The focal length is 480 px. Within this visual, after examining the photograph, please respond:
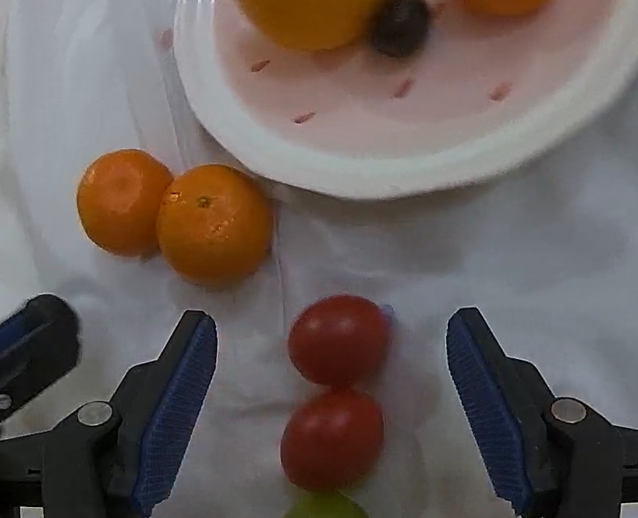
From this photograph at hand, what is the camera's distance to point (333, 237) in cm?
16.7

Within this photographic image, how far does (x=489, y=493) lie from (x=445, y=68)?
14.4cm

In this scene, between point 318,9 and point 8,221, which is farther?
point 8,221

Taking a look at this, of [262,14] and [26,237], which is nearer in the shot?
[262,14]

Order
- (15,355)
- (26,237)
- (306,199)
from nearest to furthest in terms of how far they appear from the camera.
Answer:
(15,355) < (306,199) < (26,237)

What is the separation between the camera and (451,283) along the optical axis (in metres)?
0.15

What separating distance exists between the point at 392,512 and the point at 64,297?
0.17m

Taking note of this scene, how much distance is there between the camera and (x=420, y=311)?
0.15 m

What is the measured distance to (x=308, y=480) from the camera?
146 mm

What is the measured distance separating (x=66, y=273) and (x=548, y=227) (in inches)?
8.13

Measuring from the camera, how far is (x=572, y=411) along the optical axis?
0.252 feet

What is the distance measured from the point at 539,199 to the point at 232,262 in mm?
102

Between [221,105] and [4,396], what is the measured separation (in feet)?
0.43

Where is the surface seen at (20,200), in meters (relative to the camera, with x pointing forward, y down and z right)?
(0.219, -0.026, -0.158)

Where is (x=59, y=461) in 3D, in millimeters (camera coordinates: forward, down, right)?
(68, 35, -43)

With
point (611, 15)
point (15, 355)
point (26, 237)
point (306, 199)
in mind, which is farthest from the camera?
point (26, 237)

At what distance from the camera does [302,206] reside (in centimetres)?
17.2

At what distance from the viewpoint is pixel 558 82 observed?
12.4 centimetres

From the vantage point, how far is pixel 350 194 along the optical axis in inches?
5.48

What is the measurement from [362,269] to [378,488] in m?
0.08

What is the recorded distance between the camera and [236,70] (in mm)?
184

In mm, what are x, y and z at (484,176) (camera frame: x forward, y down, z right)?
(121, -21, 44)

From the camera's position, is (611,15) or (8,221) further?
(8,221)
